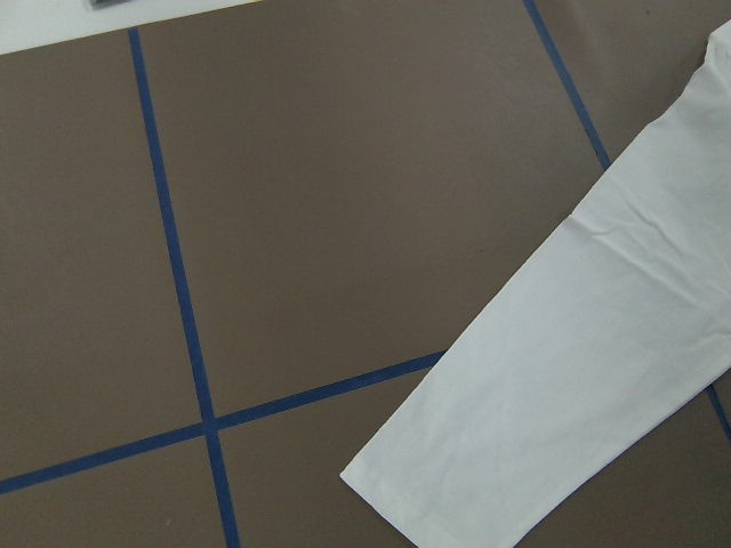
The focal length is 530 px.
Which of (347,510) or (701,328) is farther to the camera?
(701,328)

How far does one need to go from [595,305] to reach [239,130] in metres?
0.357

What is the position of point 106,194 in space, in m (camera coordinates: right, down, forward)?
(-0.231, -0.074, 0.474)

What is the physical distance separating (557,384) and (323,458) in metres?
0.199

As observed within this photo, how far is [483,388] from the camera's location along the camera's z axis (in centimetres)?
43.4

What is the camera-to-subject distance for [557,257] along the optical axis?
0.470 m

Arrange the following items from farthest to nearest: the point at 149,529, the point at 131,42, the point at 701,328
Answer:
the point at 131,42, the point at 701,328, the point at 149,529

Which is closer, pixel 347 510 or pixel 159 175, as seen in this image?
pixel 347 510

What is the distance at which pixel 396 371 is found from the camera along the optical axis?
437 millimetres

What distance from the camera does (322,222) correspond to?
0.473 metres

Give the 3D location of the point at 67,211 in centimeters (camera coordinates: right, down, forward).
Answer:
(-26.3, -5.8, 46.7)

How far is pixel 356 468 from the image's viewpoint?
1.354 feet

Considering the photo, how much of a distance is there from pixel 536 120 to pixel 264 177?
265 millimetres

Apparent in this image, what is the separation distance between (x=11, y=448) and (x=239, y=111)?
341 millimetres

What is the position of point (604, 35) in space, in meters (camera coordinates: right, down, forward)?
(0.245, -0.248, 0.544)

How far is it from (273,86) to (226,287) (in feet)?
0.670

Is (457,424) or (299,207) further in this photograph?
(299,207)

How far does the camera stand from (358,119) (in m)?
0.505

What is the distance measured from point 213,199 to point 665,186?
16.38 inches

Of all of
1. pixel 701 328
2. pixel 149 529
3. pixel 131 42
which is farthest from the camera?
pixel 131 42

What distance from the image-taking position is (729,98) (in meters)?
0.526

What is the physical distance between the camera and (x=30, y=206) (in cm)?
46.8

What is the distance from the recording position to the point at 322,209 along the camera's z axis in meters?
0.477
